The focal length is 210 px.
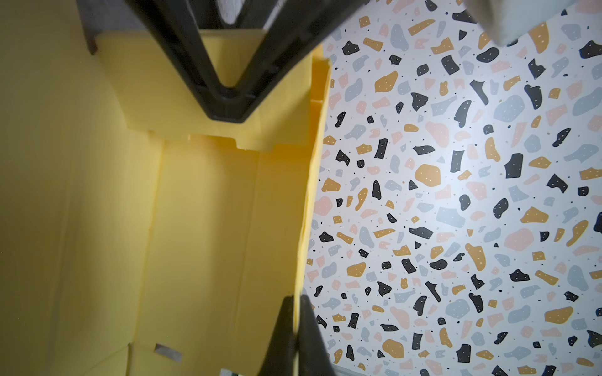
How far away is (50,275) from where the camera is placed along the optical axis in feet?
0.30

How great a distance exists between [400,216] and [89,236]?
628 mm

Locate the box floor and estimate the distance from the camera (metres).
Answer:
(212,211), 0.136 metres

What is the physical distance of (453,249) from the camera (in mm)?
575

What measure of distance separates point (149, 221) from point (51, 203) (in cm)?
5.5

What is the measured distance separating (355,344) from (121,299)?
2.436 feet

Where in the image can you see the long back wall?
(306, 195)

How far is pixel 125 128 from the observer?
0.375 ft

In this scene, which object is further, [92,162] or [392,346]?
[392,346]

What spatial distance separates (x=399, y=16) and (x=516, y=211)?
54.3cm

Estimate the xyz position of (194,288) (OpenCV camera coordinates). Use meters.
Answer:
(-0.065, 0.061, 0.135)

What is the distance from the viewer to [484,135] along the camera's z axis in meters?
0.52

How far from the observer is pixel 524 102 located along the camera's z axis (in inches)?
19.42

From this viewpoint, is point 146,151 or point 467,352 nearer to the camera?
point 146,151

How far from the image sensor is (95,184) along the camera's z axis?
10.4 cm

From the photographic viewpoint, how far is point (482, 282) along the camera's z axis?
57.3 centimetres

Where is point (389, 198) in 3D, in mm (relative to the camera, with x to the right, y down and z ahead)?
(260, 33, 591)

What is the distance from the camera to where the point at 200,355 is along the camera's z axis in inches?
5.27
